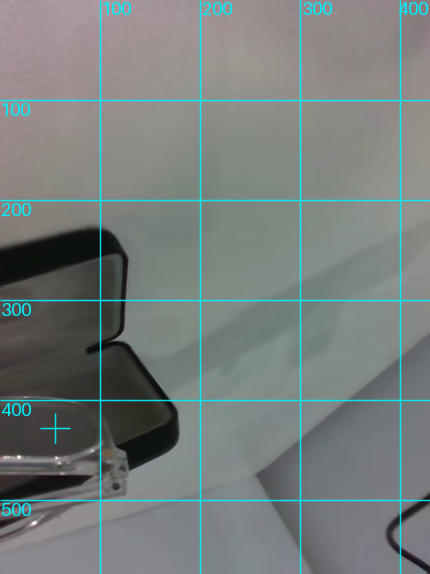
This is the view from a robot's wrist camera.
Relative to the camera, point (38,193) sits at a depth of 19.1 cm.
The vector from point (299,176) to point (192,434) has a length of 28.9 cm.
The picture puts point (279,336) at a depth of 39.9 cm.
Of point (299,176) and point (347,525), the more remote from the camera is point (347,525).
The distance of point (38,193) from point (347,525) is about 54.6 cm.
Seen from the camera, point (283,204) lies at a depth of 26.6 cm.
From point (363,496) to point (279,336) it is 29.2 cm.
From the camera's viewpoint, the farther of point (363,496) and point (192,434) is point (363,496).
